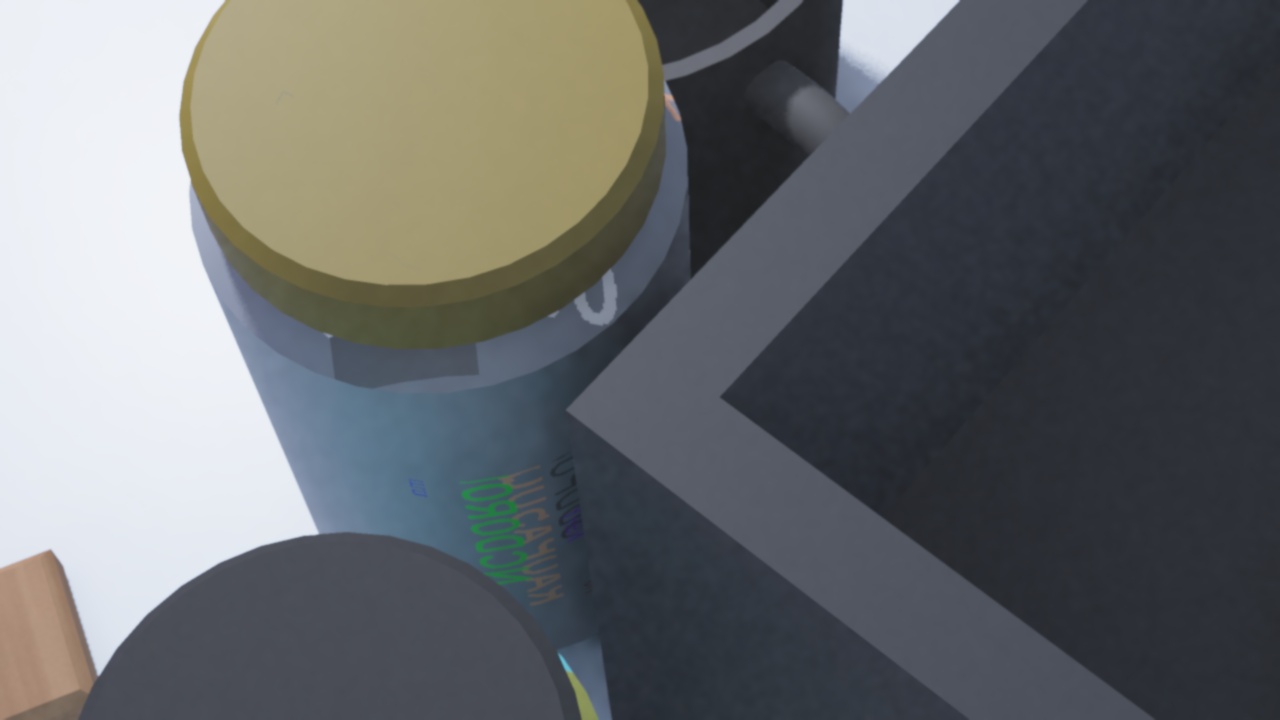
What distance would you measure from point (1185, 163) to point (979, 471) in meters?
0.077

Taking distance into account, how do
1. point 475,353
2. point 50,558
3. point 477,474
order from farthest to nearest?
point 50,558
point 477,474
point 475,353

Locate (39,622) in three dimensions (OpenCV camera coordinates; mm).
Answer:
(-103, 45, 363)

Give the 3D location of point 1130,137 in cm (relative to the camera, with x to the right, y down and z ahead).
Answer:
(8.2, -3.7, 35.3)

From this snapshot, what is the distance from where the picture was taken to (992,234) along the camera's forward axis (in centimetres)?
31.8

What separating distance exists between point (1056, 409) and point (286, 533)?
5.57 inches

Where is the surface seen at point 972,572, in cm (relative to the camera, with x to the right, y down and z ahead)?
(5.8, 3.7, 37.1)

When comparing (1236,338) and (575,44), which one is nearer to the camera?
(575,44)

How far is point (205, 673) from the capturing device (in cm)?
24.3

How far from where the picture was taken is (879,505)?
0.368 m

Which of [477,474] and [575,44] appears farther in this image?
[477,474]

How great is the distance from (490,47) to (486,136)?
14mm

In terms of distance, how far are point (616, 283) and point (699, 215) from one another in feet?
0.321

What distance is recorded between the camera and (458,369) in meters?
0.273

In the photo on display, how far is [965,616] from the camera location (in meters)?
0.243

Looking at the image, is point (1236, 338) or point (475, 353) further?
point (1236, 338)

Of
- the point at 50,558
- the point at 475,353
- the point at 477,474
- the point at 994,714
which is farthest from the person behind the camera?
the point at 50,558

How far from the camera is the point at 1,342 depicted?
0.402 meters

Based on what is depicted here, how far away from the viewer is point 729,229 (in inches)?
15.04

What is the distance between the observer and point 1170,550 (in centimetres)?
37.1

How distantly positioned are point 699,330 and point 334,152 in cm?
5.2

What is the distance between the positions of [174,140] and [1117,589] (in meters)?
0.203

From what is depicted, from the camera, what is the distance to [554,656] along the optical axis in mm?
244
